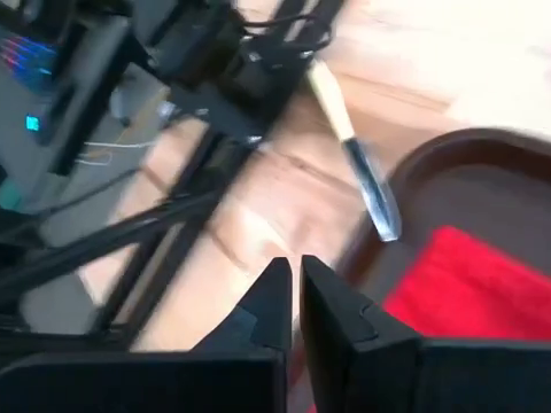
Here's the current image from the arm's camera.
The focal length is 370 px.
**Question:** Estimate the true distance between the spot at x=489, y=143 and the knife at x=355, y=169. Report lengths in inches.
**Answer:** 4.1 inches.

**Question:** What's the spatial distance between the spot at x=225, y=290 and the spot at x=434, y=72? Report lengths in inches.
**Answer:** 11.5 inches.

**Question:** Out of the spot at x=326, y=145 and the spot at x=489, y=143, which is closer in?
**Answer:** The spot at x=489, y=143.

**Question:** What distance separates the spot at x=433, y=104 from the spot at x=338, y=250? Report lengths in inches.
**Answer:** 6.0 inches.

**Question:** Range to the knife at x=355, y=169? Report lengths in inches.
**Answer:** 13.2 inches.

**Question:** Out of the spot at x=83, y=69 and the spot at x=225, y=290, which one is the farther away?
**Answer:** The spot at x=83, y=69.

